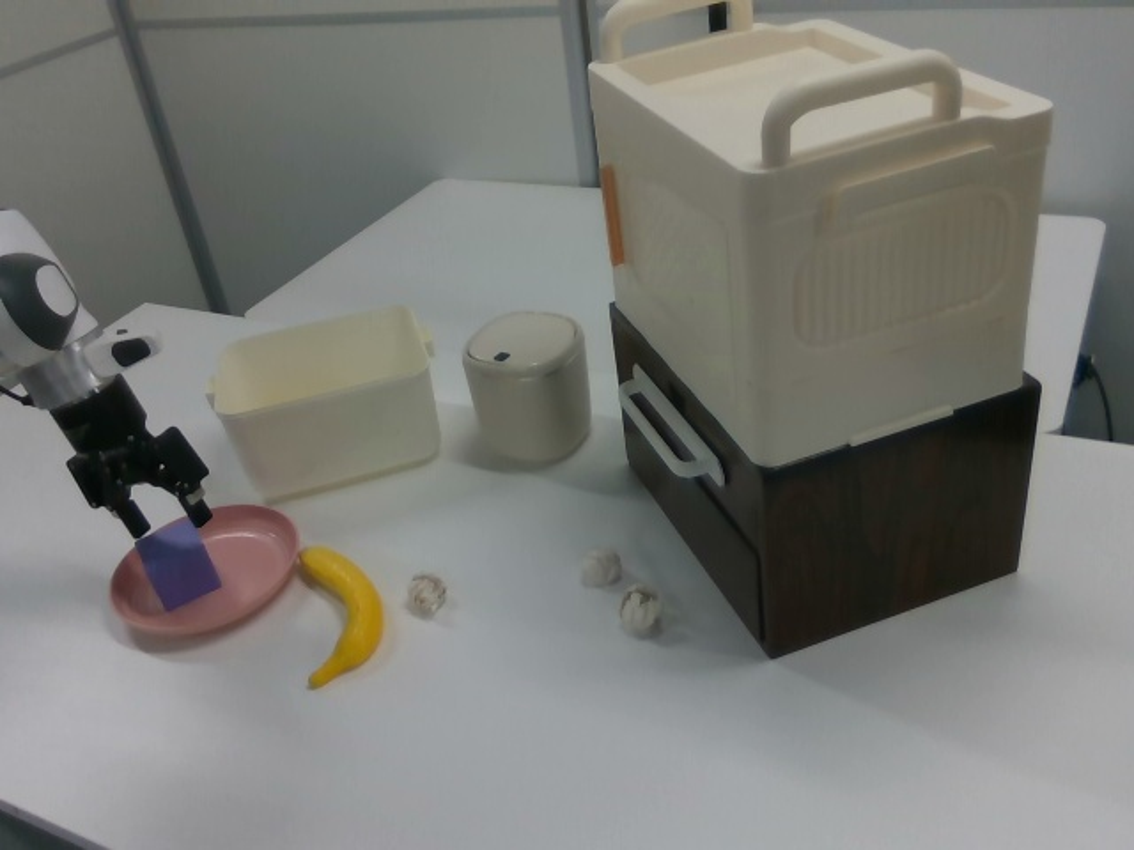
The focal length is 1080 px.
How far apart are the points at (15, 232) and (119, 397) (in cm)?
17.5
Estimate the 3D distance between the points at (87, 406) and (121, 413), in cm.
3.1
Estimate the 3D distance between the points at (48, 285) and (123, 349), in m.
0.110
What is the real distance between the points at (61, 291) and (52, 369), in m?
0.087
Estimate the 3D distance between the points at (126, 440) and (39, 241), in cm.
20.0
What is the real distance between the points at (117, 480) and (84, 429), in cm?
8.0
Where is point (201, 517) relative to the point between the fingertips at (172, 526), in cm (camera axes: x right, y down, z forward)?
4.1, -1.2, -3.4
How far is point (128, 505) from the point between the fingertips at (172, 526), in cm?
5.5
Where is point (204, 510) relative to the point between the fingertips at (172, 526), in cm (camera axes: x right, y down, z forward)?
4.3, -1.9, -3.0
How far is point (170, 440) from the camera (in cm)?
104.3
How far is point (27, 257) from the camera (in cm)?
92.7
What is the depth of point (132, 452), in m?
1.054
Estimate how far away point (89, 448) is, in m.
1.033
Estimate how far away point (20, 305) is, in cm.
89.0
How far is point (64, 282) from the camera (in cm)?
96.5
